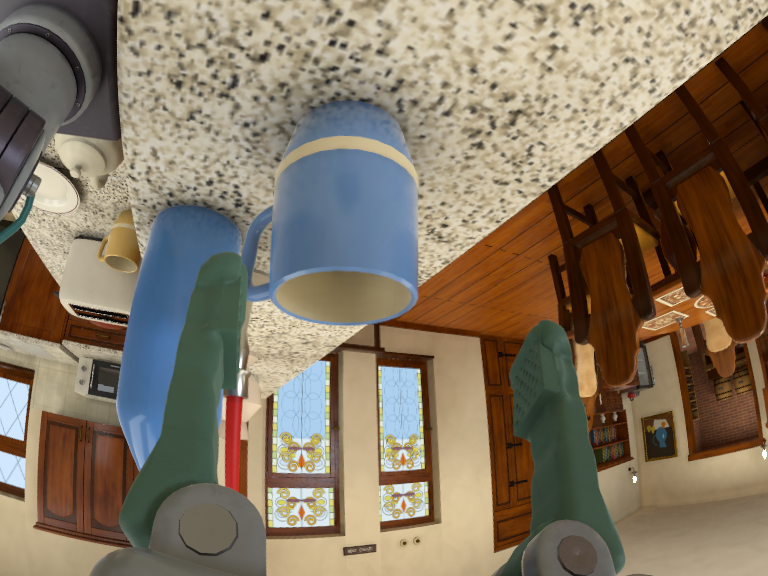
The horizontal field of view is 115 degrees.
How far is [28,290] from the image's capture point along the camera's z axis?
1.858m

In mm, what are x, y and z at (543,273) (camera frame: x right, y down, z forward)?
(1388, -126, 3138)

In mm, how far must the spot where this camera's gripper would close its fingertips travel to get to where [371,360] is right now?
3736

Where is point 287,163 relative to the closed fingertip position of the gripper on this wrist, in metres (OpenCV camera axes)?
(-0.061, -0.089, 0.088)

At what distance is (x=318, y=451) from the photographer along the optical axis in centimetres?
333.1

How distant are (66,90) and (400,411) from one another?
3.973 m

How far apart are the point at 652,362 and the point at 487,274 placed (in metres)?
4.656

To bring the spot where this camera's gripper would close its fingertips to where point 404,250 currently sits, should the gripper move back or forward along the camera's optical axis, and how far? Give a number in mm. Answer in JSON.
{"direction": "forward", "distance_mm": 72}

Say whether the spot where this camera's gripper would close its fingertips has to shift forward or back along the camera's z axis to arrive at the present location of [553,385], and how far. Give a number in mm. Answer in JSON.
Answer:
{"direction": "back", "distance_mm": 32}

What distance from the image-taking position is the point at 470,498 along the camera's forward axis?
3654 mm

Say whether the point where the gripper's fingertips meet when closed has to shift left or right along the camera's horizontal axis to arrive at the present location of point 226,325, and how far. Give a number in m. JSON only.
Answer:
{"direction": "left", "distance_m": 0.042}

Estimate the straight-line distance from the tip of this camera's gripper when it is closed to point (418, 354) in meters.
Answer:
3.987

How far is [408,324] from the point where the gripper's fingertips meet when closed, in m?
4.042

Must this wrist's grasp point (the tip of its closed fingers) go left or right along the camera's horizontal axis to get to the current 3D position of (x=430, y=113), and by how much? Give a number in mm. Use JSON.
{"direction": "right", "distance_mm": 31}

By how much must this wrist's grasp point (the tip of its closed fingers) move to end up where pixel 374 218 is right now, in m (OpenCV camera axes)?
(-0.007, -0.048, 0.064)

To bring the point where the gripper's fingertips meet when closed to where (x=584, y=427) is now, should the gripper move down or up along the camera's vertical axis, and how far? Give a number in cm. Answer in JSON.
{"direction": "down", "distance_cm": 2.7}

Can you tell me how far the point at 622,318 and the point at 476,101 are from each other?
1564 mm

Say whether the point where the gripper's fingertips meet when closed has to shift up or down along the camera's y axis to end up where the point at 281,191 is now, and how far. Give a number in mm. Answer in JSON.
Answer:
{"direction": "up", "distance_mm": 70}

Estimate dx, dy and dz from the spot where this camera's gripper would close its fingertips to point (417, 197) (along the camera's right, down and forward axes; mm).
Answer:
(20, -70, 108)

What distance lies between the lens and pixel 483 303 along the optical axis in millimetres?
3734
